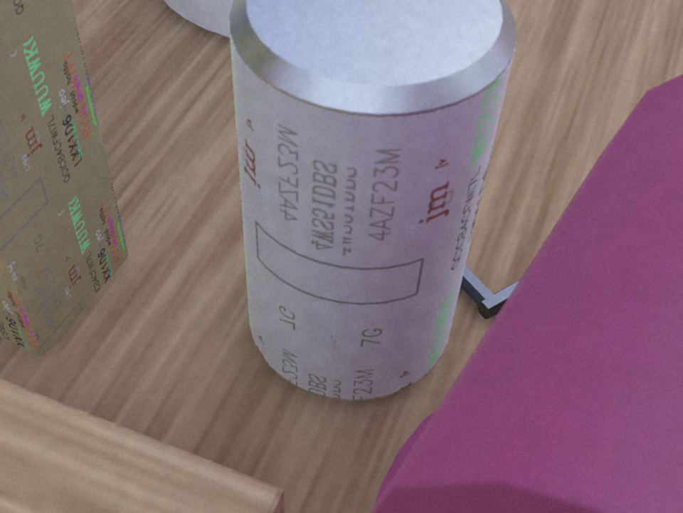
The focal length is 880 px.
- Please verify whether the lens is less than 4.8 inches from the surface at [276, 80]. (Y/N)
- N
- From the camera, how far is the can @ [362, 178]? Round it.
- 8 inches
- what is distance of the surface at [657, 27] to the camera
Round it.
- 16 inches
- What distance separates the surface at [23, 459] from the camera? Round it.
- 9 inches
- What's the depth of the surface at [300, 216] in this frame? Round it.
- 8 inches
- Tell me the distance from the camera to the surface at [664, 373]. Round it.
- 4 inches
